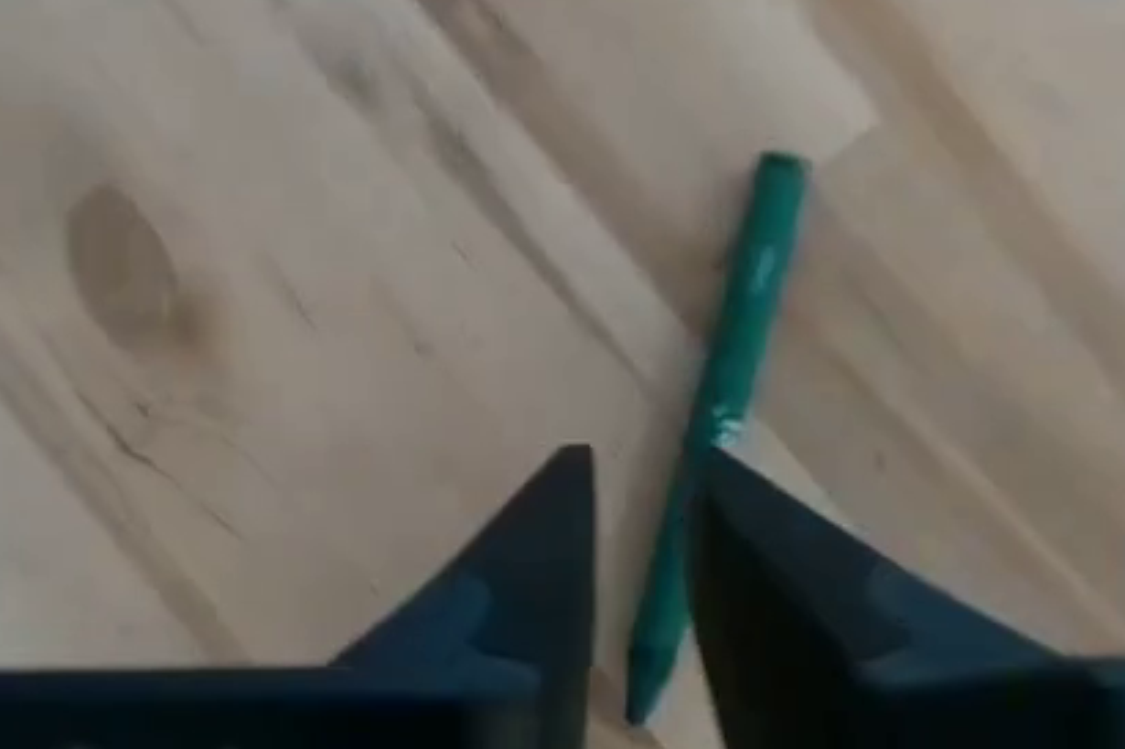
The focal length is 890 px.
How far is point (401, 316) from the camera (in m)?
0.14
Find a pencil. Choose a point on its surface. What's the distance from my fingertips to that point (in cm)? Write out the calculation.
Where the fingertips would meet: at (649, 481), depth ≈ 10.9 cm
Pencil: at (761, 253), depth ≈ 13.3 cm
Ahead = object depth - fingertip depth = 13.3 - 10.9 = 2.4 cm
Right of the fingertips ≈ 1.9 cm
Down from the fingertips ≈ -3.0 cm
Distance = sqrt(ahead^2 + right^2 + down^2) = sqrt(2.4^2 + 1.9^2 + (-3.0)^2) = 4.3 cm
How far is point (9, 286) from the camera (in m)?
0.15
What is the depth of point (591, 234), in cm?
13.9
